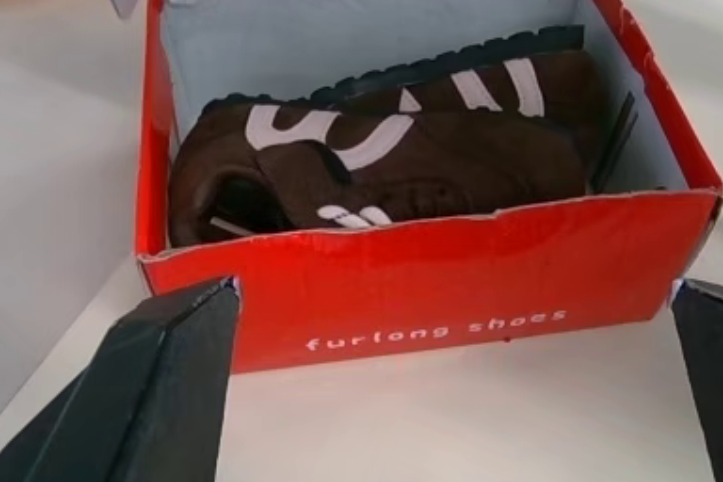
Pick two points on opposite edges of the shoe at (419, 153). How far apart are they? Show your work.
True size ≈ 15.6 cm
Opposite edges: (172, 178), (573, 139)
Size in the image = √((573 − 172)² + (178 − 139)²) = 403 px
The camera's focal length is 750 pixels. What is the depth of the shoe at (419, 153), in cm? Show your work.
Depth = focal length × true size / size in the image = 750 × 15.6 / 403 = 29.0 cm
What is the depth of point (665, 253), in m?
0.266
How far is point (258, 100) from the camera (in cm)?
30.5
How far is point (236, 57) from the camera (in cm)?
34.1
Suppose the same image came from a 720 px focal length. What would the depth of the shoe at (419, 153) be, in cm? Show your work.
Depth = focal length × true size / size in the image = 720 × 15.6 / 403 = 27.9 cm
